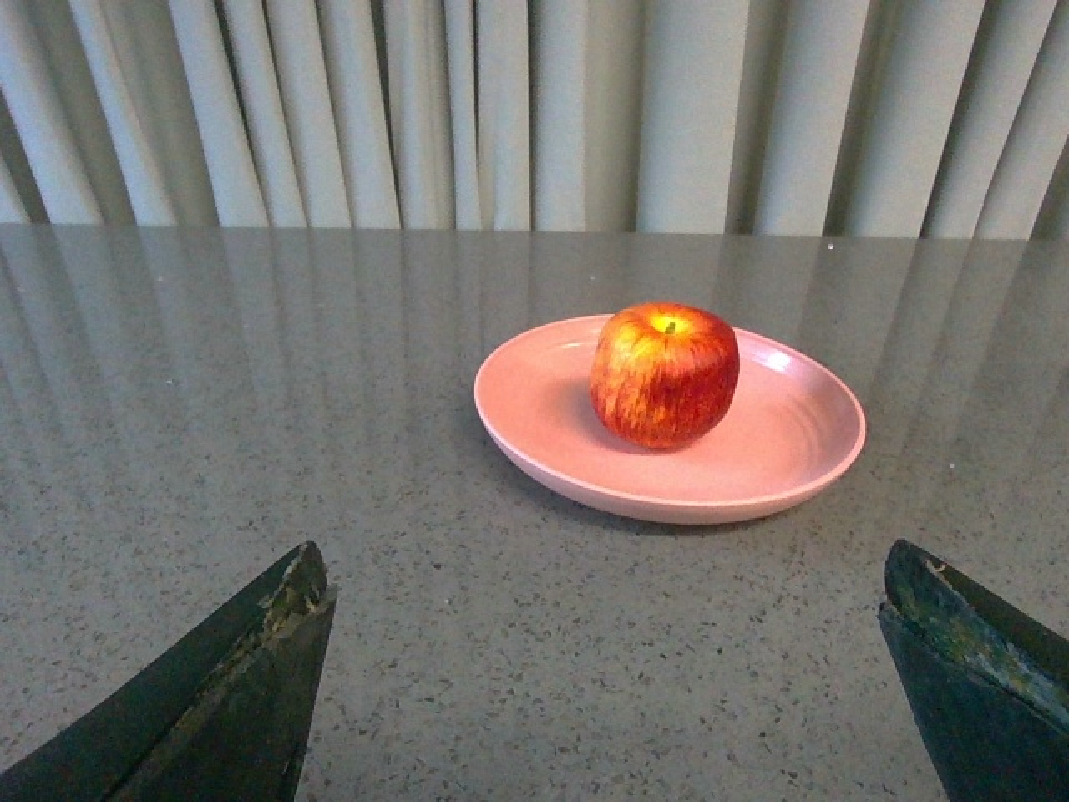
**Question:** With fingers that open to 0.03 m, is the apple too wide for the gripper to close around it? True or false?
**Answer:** true

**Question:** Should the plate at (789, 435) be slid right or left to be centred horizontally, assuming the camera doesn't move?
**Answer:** left

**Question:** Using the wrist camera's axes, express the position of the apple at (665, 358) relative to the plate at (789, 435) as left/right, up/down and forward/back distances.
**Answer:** left 0.074 m, up 0.036 m and back 0.049 m

